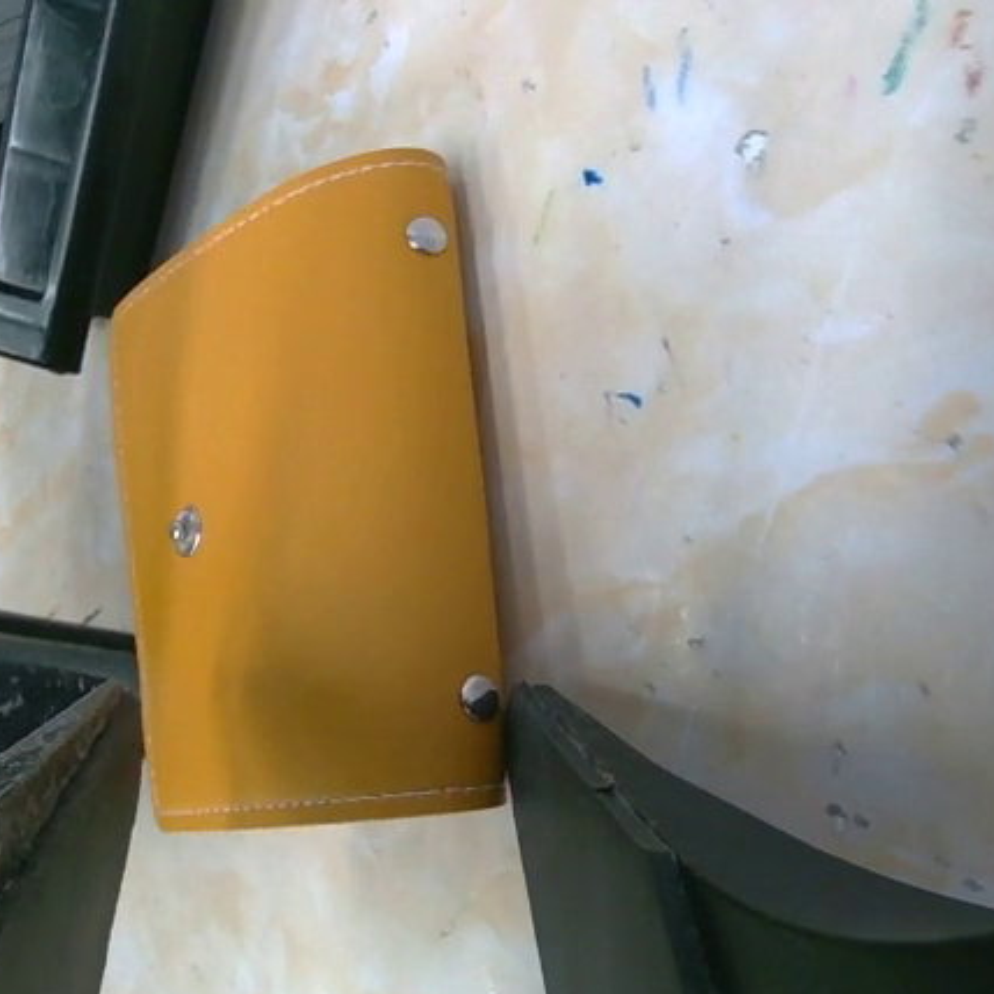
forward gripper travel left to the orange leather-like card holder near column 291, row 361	5 cm
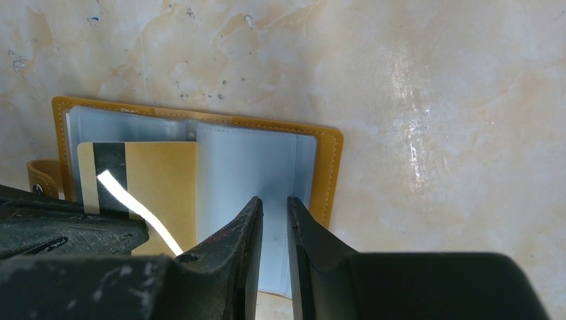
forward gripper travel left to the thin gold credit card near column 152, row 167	1 cm
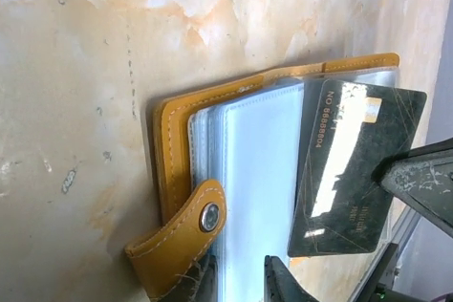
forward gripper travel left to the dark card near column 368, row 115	7 cm
